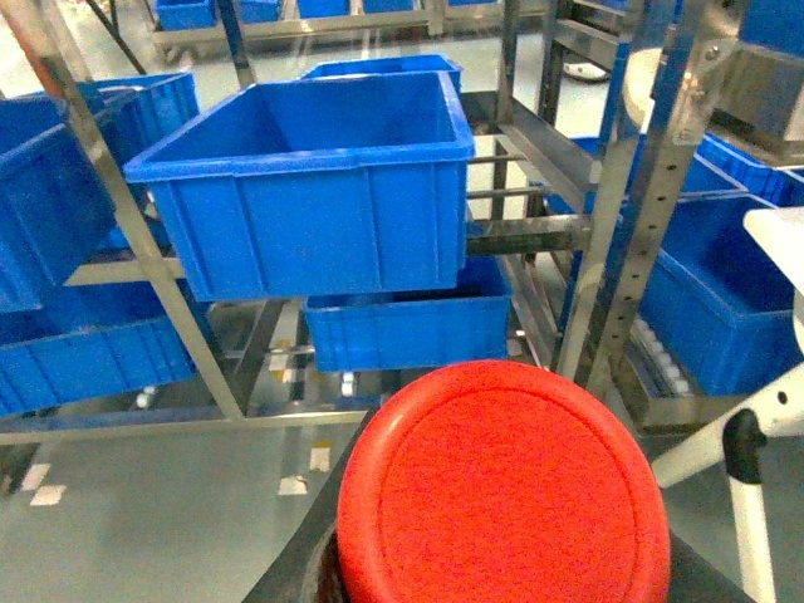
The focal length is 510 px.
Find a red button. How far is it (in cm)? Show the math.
Pixel: (503, 483)
Endpoints: (343, 481), (655, 481)
Apparent span = 655 - 343 = 312 px
Actual span ≈ 4.1 cm
Depth = focal length × actual span / apparent span = 510 × 4.1 / 312 = 6.7 cm
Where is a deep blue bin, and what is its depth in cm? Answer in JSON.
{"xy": [313, 187], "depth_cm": 51.5}
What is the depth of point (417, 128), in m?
0.942
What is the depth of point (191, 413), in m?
1.040
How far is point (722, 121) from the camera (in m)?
0.648
